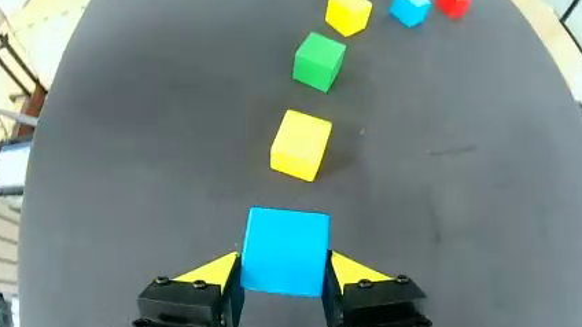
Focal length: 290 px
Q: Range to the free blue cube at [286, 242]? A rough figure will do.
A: 0.10 meters, roughly.
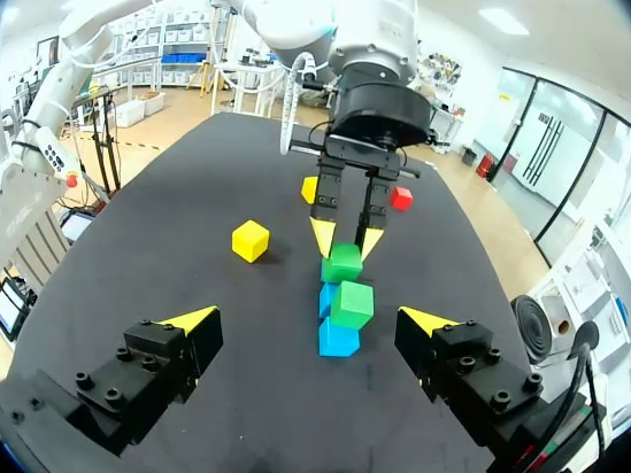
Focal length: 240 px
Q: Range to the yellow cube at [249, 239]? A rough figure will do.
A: 0.25 meters, roughly.
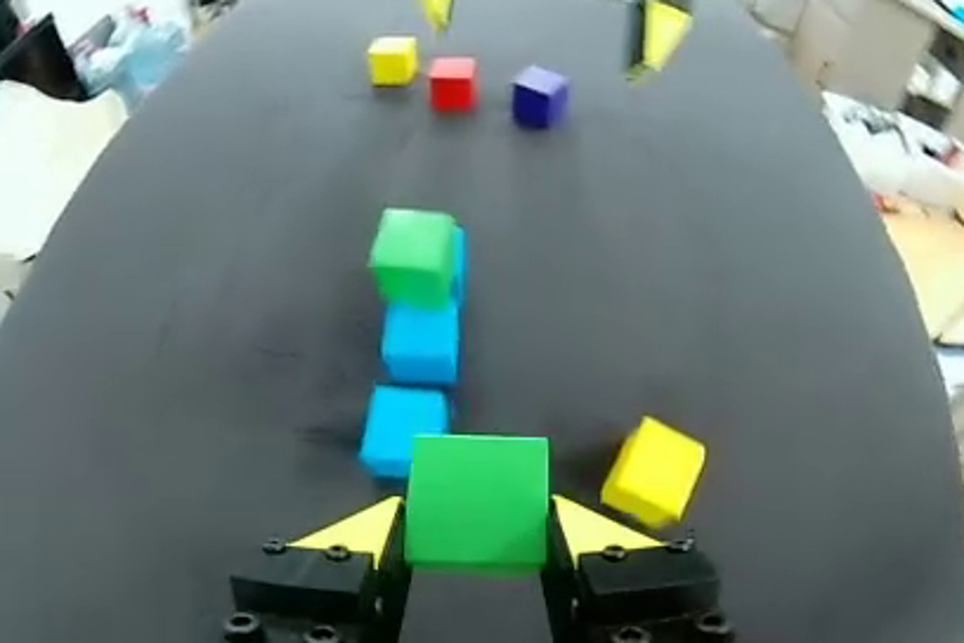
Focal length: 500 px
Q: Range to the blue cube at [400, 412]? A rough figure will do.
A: 0.19 meters, roughly.
